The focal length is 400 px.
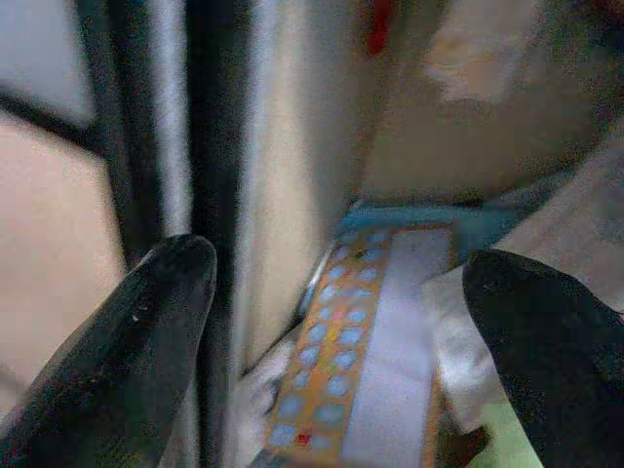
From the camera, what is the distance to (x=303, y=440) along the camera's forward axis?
0.51 m

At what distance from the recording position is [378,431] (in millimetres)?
487

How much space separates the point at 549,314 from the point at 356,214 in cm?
69.9

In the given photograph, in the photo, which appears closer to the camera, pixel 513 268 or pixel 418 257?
pixel 513 268

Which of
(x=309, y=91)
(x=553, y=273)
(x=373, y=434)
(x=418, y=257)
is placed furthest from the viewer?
(x=418, y=257)

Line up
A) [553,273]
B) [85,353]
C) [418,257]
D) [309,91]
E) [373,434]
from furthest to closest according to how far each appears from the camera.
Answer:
[418,257], [373,434], [309,91], [553,273], [85,353]

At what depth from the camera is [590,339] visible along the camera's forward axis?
0.206ft

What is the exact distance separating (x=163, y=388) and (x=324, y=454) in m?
0.48

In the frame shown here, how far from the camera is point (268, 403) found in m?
0.55

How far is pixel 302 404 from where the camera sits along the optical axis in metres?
0.54

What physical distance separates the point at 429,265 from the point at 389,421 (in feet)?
0.81

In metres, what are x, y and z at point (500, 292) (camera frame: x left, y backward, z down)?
(-0.040, -0.086, 0.013)

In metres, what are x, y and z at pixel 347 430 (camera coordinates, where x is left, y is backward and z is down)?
(-0.041, -0.497, 0.248)

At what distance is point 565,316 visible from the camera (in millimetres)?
68

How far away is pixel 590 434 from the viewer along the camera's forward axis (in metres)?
0.06

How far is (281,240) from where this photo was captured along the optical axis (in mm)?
485

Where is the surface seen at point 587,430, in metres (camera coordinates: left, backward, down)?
(-0.042, -0.061, 0.031)

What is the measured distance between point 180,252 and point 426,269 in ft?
1.91

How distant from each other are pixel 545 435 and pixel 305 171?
415 mm

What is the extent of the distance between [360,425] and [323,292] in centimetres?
21.9

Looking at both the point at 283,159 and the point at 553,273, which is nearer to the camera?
the point at 553,273

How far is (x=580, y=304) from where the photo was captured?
70 mm

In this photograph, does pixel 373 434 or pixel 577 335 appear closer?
pixel 577 335
